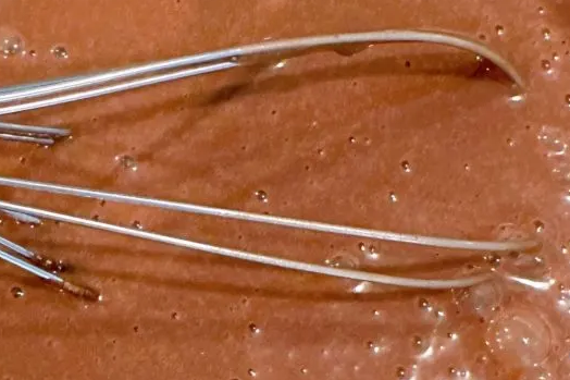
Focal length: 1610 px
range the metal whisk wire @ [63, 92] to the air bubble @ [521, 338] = 9.0 centimetres.
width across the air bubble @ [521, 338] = 1.1 centimetres.
